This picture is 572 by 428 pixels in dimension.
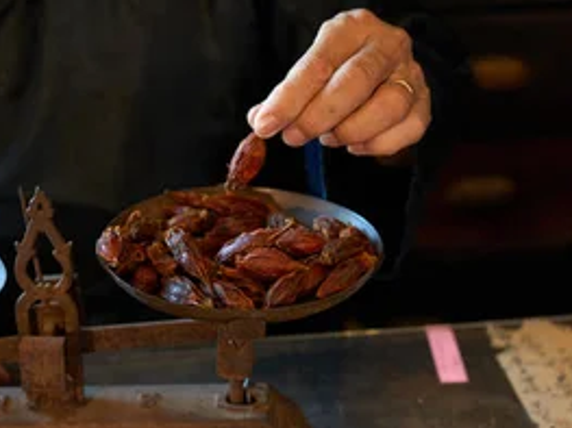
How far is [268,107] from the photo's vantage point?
1.15 metres

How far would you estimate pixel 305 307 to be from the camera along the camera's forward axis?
1011 millimetres

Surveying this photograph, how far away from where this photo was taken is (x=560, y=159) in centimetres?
247

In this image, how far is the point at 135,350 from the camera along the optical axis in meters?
1.43

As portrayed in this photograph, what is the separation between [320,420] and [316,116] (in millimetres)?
373

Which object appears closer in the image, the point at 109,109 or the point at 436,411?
the point at 436,411

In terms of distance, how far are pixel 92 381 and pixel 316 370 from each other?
28 centimetres

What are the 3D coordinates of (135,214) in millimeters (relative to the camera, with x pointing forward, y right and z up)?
(1161, -156, 0)

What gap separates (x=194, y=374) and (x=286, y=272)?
0.38 metres

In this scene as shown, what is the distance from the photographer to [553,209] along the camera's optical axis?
8.27ft

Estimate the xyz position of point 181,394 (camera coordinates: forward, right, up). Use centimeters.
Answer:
(119, -11, -19)

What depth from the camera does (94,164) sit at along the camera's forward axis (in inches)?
64.2

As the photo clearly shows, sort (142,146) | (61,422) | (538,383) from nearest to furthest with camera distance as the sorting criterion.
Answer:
(61,422)
(538,383)
(142,146)

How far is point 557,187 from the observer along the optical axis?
2500 mm

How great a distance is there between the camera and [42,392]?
1148 mm

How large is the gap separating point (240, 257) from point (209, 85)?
2.06ft

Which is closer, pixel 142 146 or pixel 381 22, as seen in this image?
pixel 381 22

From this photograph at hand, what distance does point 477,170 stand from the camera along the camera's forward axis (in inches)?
95.9

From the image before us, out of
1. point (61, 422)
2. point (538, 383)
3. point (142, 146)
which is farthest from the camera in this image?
point (142, 146)

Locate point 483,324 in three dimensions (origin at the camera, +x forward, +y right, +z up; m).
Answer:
(1.52, 0.27, -0.15)

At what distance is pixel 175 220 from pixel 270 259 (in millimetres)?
132

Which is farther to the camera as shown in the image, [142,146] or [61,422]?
[142,146]

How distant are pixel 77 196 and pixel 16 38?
24cm
